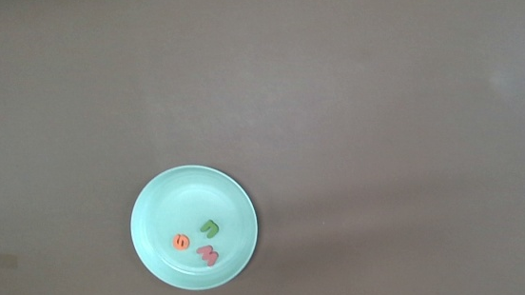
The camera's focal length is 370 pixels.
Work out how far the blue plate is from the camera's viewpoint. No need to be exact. approximately 23 inches
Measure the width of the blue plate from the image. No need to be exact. approximately 8 inches
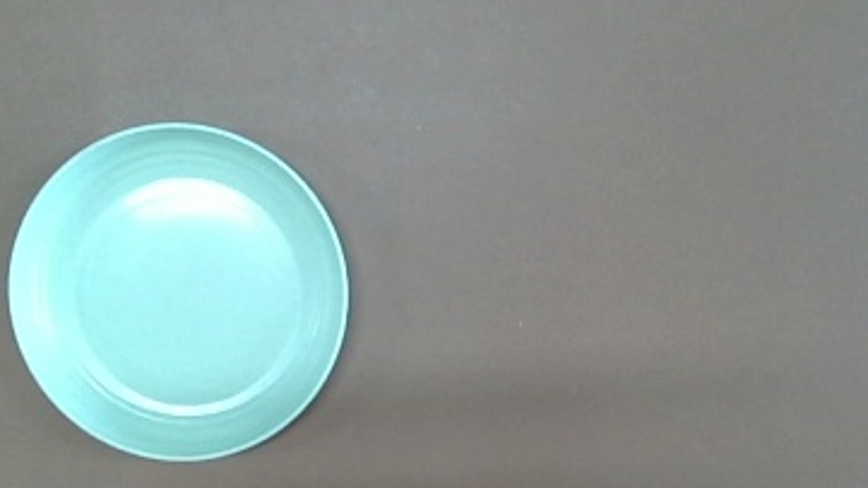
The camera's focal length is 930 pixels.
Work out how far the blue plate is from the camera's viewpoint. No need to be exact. approximately 22 inches
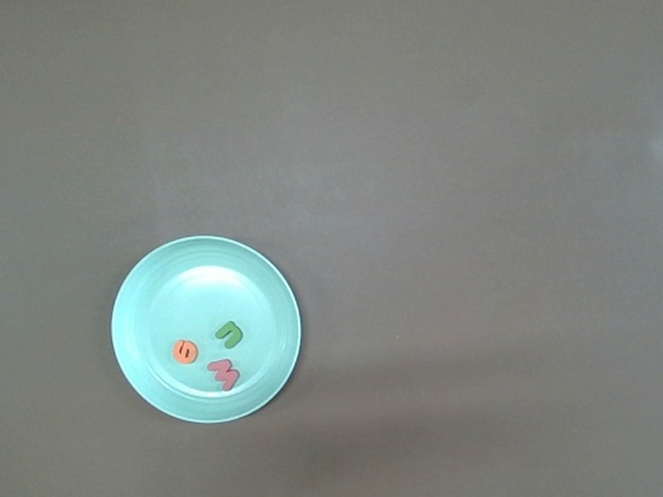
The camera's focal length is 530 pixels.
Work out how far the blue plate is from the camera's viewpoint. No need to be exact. approximately 22 inches
